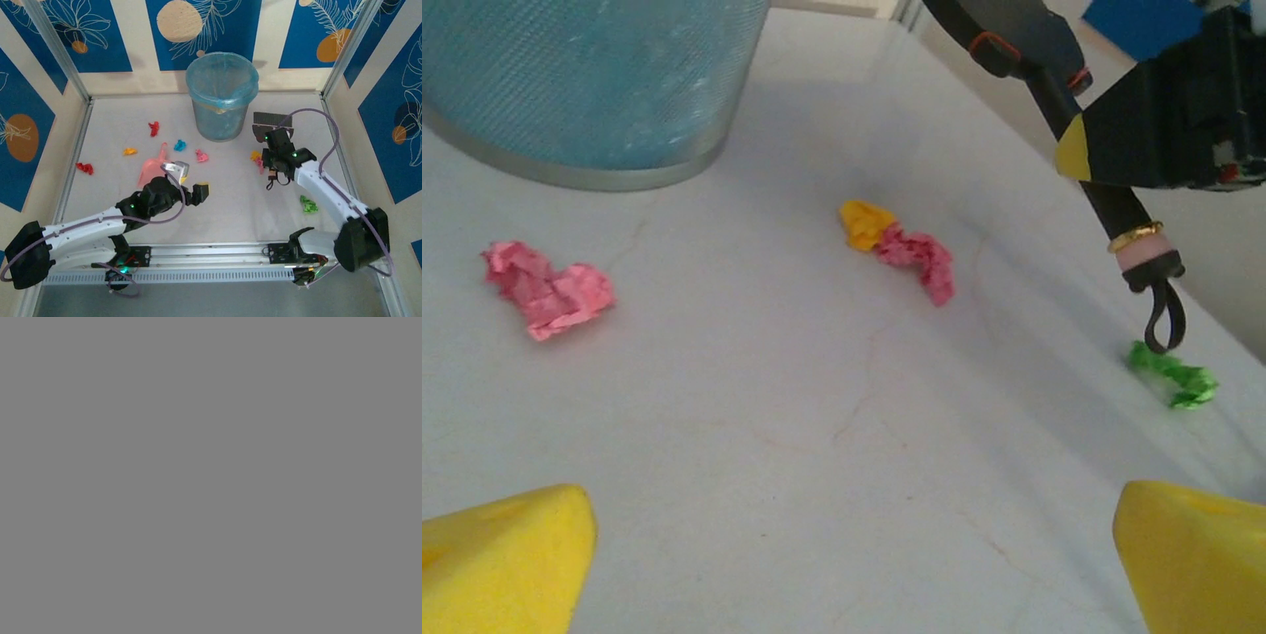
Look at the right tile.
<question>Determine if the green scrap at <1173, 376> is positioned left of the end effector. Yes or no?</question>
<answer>No</answer>
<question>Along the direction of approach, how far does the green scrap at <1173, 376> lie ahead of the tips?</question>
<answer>0.296 metres</answer>
